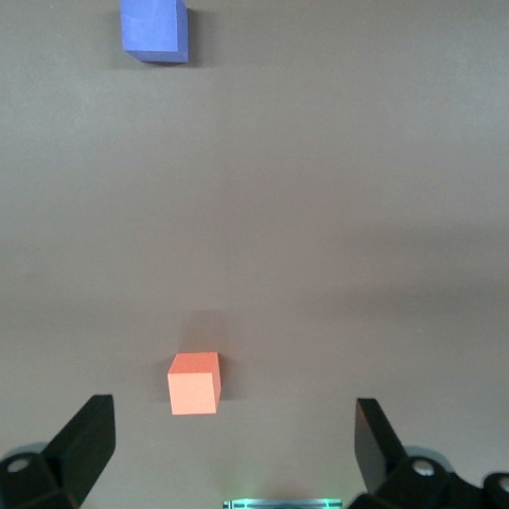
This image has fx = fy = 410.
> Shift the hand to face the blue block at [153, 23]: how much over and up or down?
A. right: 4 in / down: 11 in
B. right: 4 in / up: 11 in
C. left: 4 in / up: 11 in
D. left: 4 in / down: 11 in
C. left: 4 in / up: 11 in
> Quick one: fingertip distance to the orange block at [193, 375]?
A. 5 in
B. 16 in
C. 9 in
B. 16 in
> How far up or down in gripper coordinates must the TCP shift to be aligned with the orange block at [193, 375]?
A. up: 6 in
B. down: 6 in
B. down: 6 in
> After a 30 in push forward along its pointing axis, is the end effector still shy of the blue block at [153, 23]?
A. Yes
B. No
B. No
